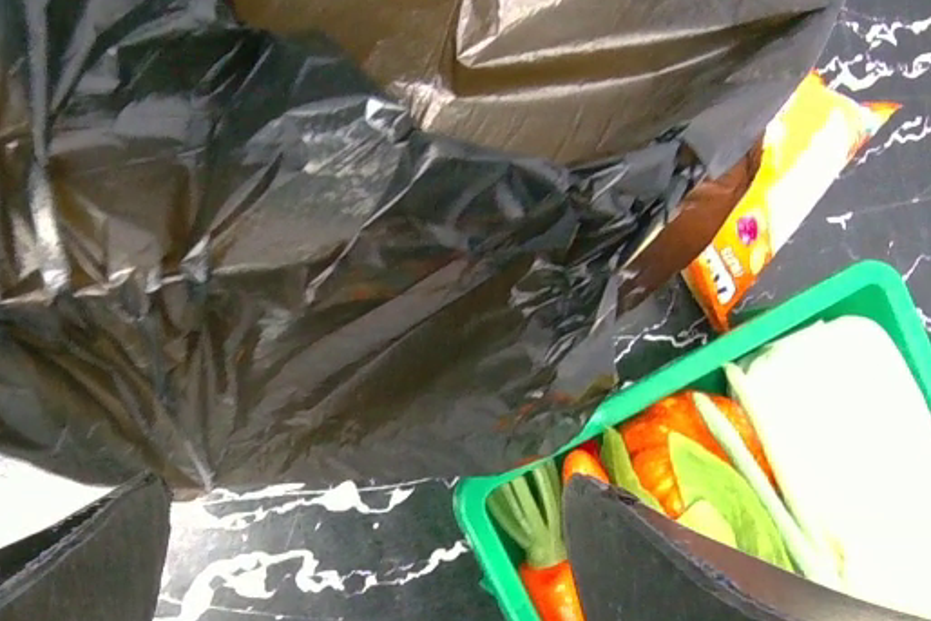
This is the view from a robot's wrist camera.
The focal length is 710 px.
(1) How far is the green plastic tray at pixel x=866, y=288 beyond where the jaws currently end, along the gripper axis? Reply in plain English.
Solution: About 18.1 cm, forward only.
(2) You're trying to reach the green plastic tray at pixel x=866, y=288. Move left or right? Reply in plain English.
Solution: right
